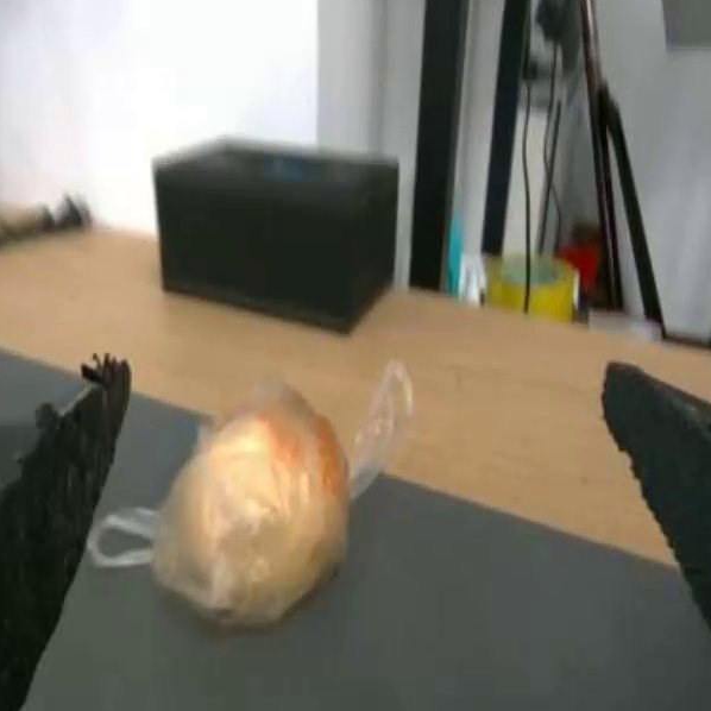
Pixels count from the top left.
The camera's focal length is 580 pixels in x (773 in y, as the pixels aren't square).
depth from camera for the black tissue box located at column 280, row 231 ~491 mm
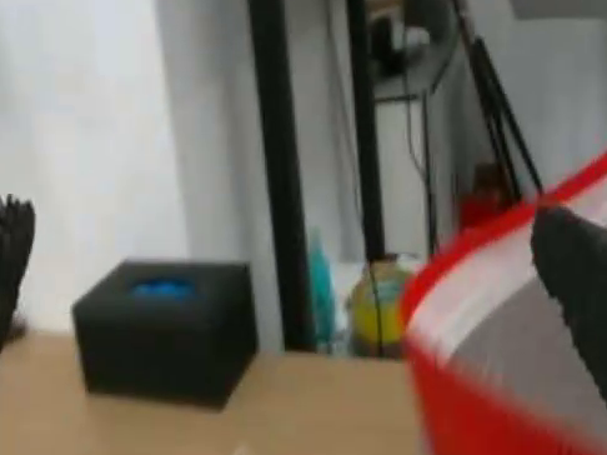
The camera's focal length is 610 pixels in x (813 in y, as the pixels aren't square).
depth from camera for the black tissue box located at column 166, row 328 ~700 mm
